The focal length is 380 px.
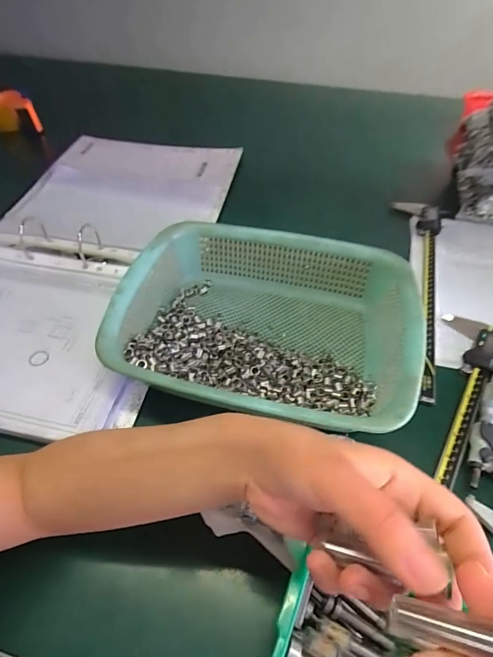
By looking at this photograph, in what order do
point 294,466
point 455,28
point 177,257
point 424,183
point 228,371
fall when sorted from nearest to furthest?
point 294,466 < point 228,371 < point 177,257 < point 455,28 < point 424,183

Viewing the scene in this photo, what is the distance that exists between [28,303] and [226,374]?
0.257 m

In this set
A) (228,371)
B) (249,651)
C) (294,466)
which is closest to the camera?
(294,466)

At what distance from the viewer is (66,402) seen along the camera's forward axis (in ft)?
1.206

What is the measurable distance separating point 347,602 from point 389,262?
0.312 m

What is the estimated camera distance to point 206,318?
439mm

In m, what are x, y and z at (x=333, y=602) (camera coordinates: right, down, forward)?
(0.061, 0.190, 0.262)

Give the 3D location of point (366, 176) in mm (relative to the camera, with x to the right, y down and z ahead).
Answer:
(308, -392, 972)

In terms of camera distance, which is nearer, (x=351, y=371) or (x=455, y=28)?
(x=351, y=371)

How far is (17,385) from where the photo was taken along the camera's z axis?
377 millimetres

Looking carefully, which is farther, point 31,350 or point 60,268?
point 60,268

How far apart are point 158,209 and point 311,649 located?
559 millimetres

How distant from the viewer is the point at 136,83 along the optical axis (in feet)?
3.228

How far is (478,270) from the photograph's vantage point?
0.522m

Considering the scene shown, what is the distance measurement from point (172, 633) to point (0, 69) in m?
1.519

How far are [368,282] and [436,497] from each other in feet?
0.973

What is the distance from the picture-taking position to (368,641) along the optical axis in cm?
25.3

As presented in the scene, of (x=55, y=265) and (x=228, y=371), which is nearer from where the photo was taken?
(x=228, y=371)

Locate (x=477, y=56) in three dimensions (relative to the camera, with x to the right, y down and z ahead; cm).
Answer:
(44.6, -52.5, 73.0)

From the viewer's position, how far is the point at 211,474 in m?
0.219

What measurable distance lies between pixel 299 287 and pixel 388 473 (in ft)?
1.020

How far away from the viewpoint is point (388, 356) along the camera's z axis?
1.240 ft

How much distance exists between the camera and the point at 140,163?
2.356 feet
